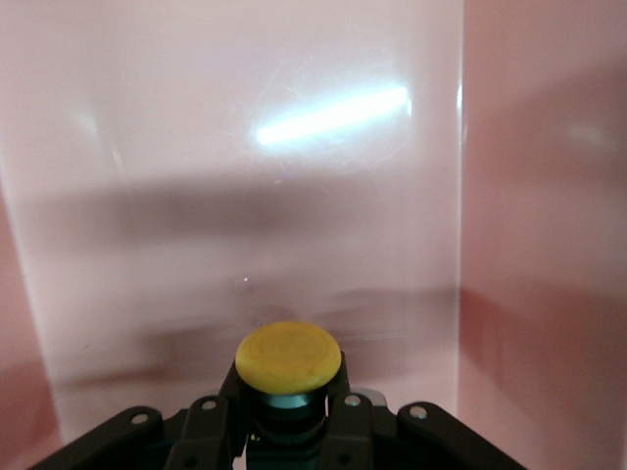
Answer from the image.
### Could you estimate how far the button is from the camera? (Unit: m) Number only.
0.135

